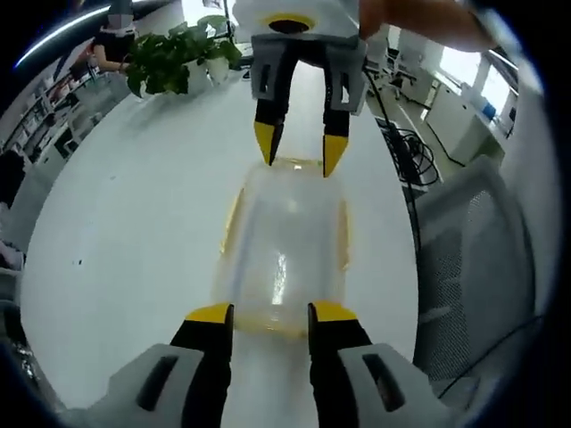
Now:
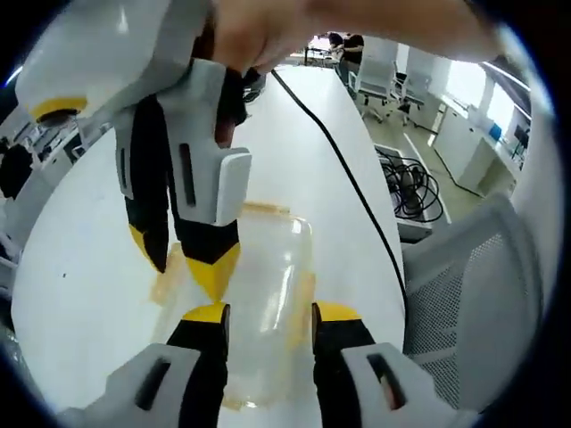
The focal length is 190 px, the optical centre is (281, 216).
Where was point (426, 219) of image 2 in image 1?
[422, 183]
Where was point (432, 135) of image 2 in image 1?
[425, 110]
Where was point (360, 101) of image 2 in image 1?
hidden
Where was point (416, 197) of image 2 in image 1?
[412, 163]
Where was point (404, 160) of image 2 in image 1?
[400, 130]
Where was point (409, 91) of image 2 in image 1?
[401, 66]
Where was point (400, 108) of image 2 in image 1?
[392, 82]
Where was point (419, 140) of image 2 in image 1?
[412, 113]
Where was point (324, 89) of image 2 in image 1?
hidden
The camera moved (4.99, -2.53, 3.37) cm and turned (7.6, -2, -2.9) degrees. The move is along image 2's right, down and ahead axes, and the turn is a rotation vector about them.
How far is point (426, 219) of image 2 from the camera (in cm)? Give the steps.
Same point in image 1: (422, 183)
Lens distortion: too large to triangulate
Depth by eye ≈ 38.2 cm
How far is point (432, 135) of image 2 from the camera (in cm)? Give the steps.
Same point in image 1: (425, 110)
Lens distortion: too large to triangulate
Depth by eye ≈ 219.8 cm
